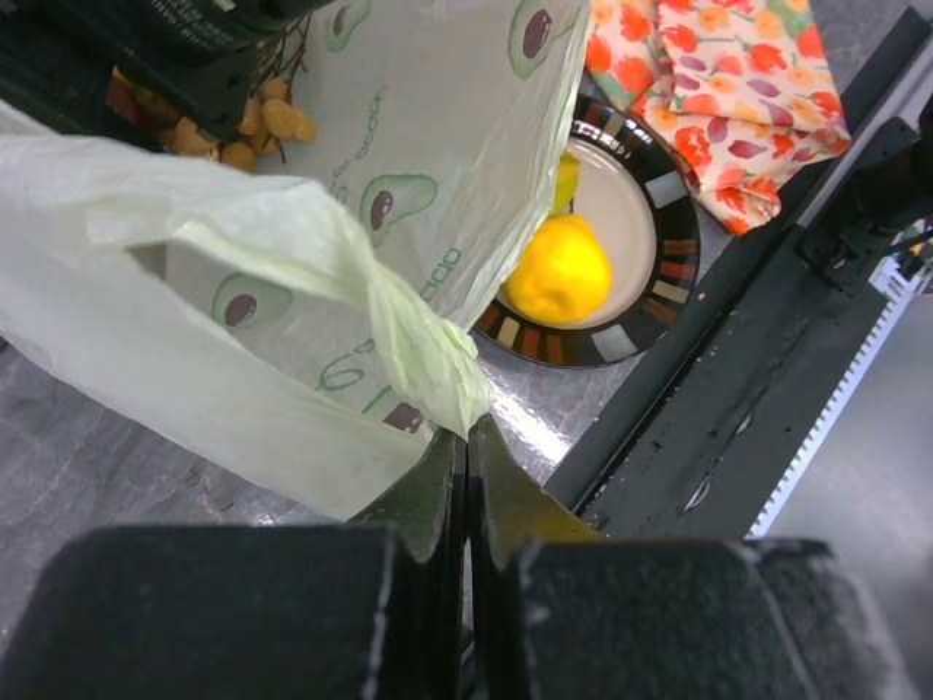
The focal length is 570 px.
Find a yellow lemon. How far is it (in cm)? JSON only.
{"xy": [559, 283], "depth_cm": 37.4}
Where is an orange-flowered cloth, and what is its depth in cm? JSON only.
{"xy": [726, 76], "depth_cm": 47.5}
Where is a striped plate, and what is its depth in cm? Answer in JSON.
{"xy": [633, 196], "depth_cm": 46.0}
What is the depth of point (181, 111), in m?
0.232
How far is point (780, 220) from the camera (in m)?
0.511
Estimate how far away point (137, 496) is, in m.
0.354
